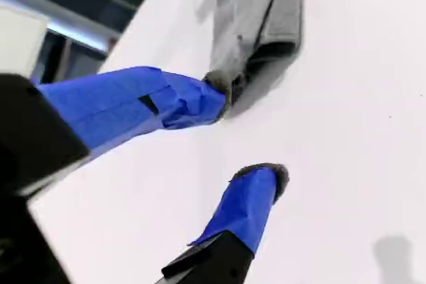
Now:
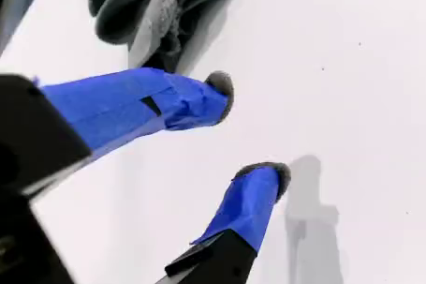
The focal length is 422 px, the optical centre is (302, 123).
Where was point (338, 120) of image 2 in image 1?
[411, 159]
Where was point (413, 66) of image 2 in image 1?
out of view
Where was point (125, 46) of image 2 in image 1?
hidden
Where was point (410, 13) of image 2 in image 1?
out of view
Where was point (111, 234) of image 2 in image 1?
hidden
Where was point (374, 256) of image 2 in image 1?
out of view
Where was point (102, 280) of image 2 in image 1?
out of view
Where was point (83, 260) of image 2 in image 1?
out of view
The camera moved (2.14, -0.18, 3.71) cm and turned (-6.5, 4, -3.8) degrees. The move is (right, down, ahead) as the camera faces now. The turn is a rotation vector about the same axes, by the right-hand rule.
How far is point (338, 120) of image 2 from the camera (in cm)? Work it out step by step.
In image 1: (411, 159)
Lens distortion: small
Corrected for the turn = (411, 159) rotated by (6.5, -4, 3.8) degrees = (379, 117)
Parallax in x = 379 - 338 = 41 px
Pixels from centre = 379 - 302 = 77 px
Depth = (focal length * move right - pixels from centre * move ahead) / parallax = (422 * 2.14 - 77 * 3.71) / 41 = (903.08 - 285.67) / 41 = 617.41 / 41 = 15.1 cm
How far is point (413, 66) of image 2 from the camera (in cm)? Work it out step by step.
In image 1: out of view, so can't triangulate
Depth ≈ 13.6 cm
